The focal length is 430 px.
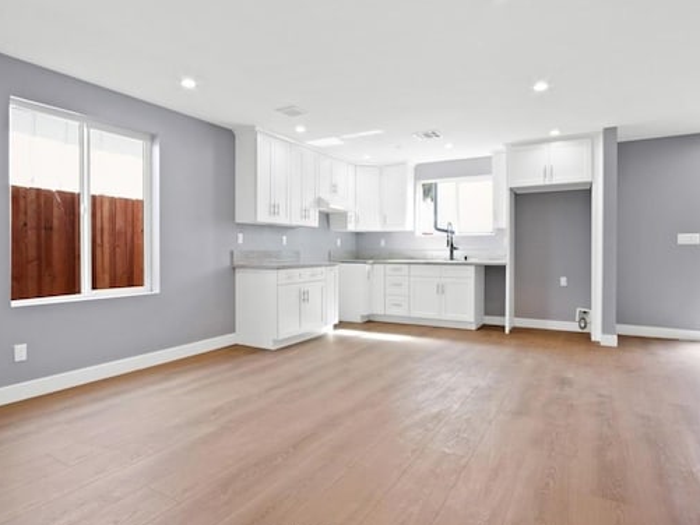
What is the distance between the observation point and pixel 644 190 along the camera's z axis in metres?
5.45

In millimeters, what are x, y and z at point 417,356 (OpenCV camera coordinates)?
(678, 953, 4402)

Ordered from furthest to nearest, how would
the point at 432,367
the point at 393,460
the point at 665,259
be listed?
the point at 665,259 > the point at 432,367 > the point at 393,460

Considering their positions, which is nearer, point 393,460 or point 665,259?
point 393,460

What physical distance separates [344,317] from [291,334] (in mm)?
1844

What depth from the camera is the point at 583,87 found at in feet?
11.8

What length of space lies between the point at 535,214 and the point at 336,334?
127 inches

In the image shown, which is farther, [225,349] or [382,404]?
[225,349]

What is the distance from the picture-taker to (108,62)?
120 inches

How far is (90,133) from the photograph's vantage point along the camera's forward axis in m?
3.63

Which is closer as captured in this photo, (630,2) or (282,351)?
(630,2)

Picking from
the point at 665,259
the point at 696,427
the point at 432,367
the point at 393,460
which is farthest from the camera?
the point at 665,259

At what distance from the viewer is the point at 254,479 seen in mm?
2037

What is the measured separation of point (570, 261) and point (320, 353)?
11.9 ft

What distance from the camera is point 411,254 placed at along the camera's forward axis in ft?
22.7

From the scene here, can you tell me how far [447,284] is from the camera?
593cm

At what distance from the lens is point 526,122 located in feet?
14.9

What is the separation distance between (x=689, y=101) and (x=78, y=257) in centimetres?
567

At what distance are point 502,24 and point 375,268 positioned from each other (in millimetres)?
4253

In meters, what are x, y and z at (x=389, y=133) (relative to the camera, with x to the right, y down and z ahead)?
(0.46, -1.52, 5.01)

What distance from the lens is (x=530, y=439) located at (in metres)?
2.50

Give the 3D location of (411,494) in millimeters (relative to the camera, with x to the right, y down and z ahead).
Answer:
(268, 1016, 1916)

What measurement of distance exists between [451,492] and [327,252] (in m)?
4.91
